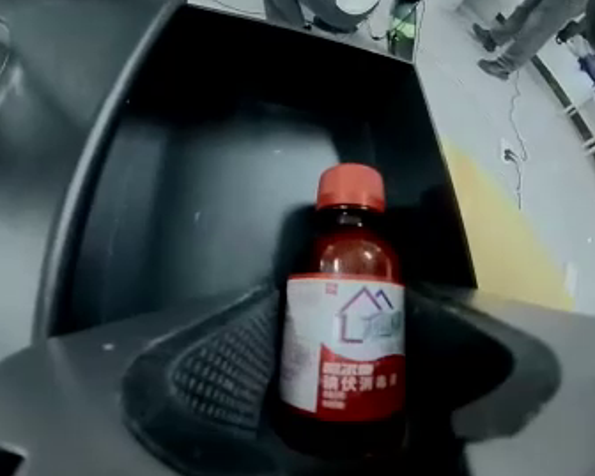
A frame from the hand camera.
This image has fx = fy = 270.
Operator: Distance of pixel (576, 248) relative to pixel (585, 172) in metres?
Robot: Roughly 0.84 m.
Operator: Work out how far pixel (585, 172) is from the camera's viewpoint. Give it in metres.
Robot: Roughly 1.37 m.
Operator: Which one's further back, pixel (505, 46) or pixel (576, 248)?
Robot: Pixel (505, 46).
